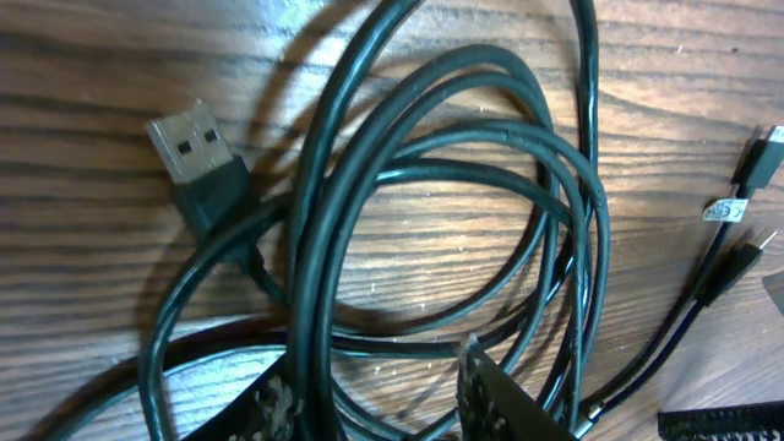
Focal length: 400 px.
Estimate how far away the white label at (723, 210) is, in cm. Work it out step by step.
True span ≈ 1.9 cm
Edges: (703, 210), (745, 210)
Span in pixels = 745 - 703 = 42 px
Distance = focal length × true span / span in pixels = 400 × 1.9 / 42 = 18.1 cm
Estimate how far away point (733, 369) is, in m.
0.262
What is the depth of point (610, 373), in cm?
19.3
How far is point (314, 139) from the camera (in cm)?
8.5
